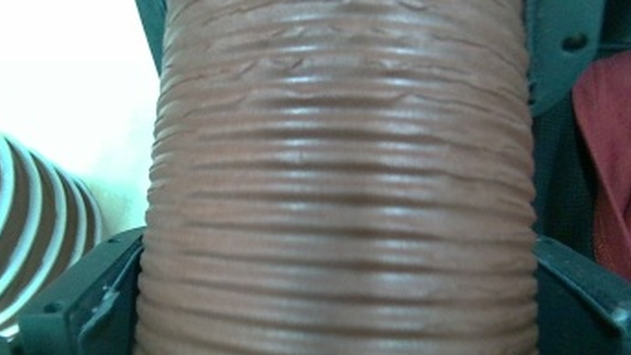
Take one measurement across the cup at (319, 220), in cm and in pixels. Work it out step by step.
Real size ≈ 5.7 cm
Endpoints: (148, 220), (532, 220)
Size in pixels = 532 − 148 = 384 px
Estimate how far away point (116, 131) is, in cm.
20.9
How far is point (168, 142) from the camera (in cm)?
6.1
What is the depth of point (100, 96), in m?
0.217
